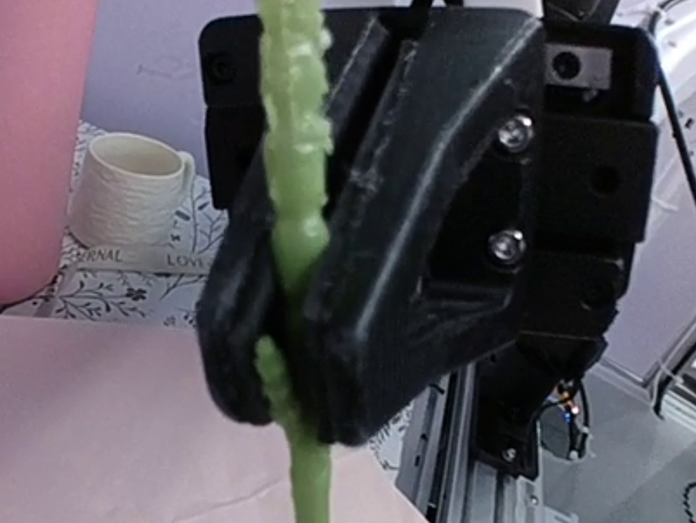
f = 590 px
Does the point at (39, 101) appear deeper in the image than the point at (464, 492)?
nope

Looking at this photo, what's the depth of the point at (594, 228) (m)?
0.119 m

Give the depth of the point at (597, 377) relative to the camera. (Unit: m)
0.692 m

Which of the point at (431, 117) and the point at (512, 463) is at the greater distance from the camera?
the point at (512, 463)

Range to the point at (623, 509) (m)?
0.495 m

